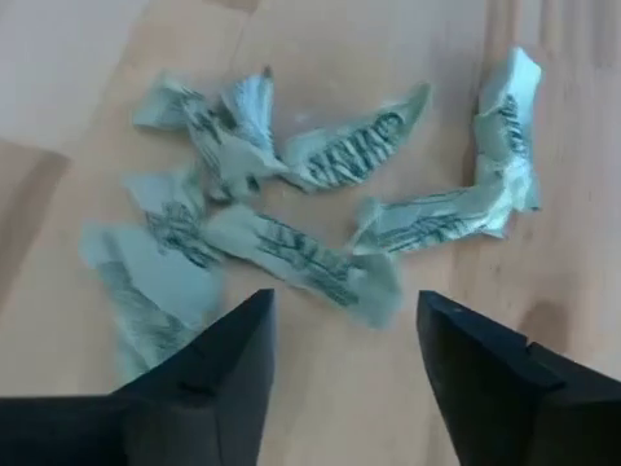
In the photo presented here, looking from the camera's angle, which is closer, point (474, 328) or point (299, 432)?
point (474, 328)

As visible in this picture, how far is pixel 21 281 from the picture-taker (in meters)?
0.118

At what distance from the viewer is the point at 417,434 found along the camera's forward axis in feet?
0.380

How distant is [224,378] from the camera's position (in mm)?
63

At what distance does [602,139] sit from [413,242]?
0.084 metres

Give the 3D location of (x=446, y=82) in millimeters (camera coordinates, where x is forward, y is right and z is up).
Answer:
(149, 48, 53)

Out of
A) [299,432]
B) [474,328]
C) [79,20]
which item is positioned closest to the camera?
[474,328]

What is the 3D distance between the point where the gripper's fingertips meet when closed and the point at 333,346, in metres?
0.018

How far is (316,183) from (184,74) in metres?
0.060

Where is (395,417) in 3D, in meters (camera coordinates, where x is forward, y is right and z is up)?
(0.117, 0.024, -0.051)

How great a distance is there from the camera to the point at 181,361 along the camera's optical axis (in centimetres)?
6.8

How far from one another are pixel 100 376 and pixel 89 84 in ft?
0.302

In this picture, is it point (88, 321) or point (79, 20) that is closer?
point (88, 321)

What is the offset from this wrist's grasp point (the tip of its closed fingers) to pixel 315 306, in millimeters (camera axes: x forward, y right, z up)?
(14, -9, -3)

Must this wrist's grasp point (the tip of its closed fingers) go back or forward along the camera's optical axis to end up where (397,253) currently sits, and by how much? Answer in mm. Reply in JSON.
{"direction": "forward", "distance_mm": 18}

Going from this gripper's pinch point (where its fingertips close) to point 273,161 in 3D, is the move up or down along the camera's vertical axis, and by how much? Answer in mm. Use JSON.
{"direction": "up", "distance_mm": 40}

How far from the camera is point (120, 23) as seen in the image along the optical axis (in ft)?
0.475

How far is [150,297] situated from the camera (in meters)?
0.117

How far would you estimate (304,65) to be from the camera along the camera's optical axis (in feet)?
0.479

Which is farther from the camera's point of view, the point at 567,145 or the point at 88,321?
the point at 567,145

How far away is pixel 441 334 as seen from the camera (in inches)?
3.50

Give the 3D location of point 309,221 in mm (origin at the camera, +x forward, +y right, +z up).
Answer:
(130, 0, 3)

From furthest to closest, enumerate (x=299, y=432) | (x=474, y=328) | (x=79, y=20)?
1. (x=79, y=20)
2. (x=299, y=432)
3. (x=474, y=328)

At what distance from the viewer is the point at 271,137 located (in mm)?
137

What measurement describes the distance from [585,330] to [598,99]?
85 millimetres

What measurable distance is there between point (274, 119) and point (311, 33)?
0.124 feet

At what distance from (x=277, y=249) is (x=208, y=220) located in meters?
0.022
